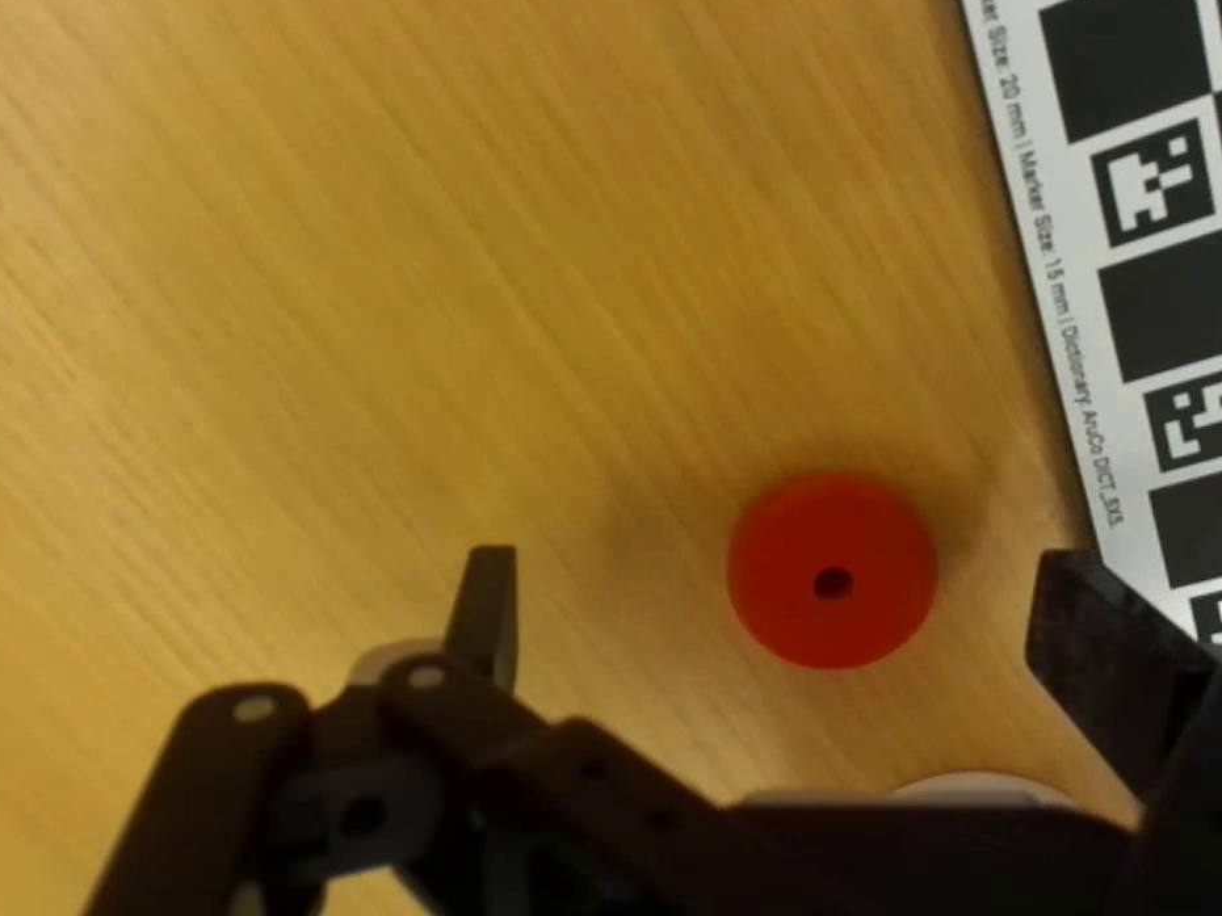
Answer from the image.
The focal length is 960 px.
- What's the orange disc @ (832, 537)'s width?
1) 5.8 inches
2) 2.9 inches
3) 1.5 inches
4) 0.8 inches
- 3)
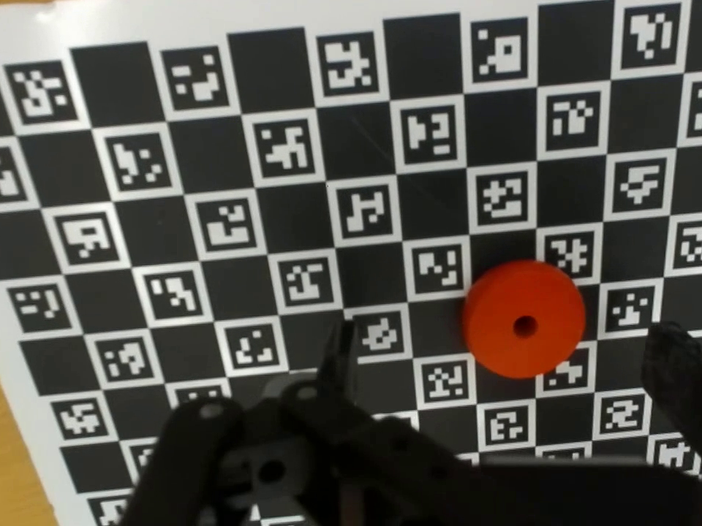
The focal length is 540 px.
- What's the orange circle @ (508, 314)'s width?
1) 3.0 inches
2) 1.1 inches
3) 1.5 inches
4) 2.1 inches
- 3)
